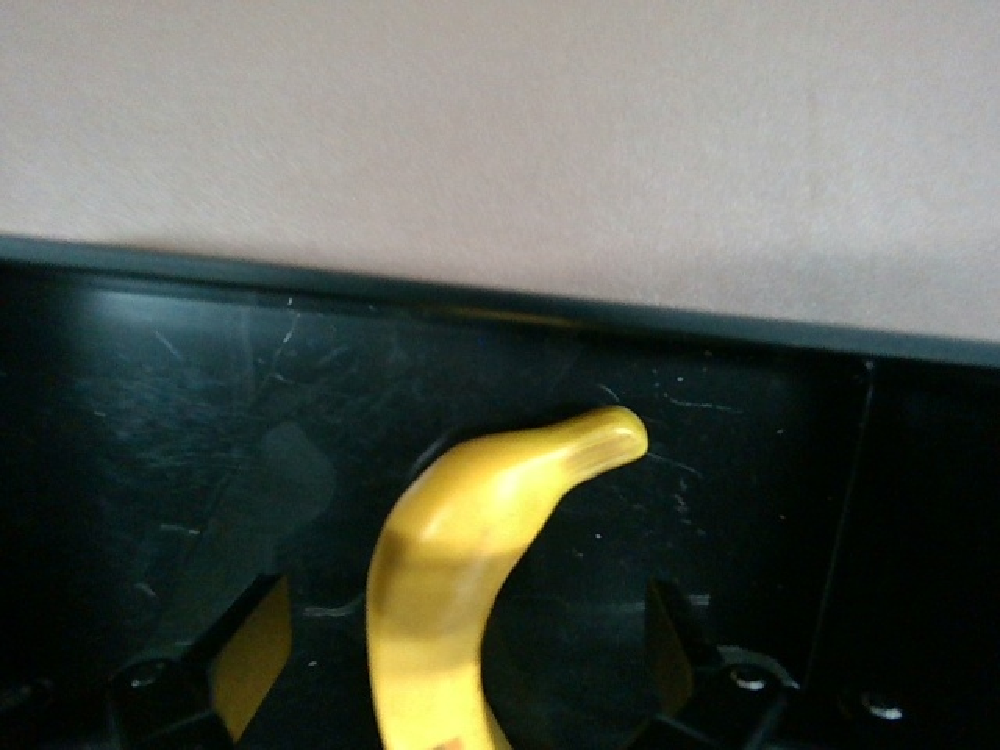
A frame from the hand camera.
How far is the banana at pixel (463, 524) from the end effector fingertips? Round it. 1 inch
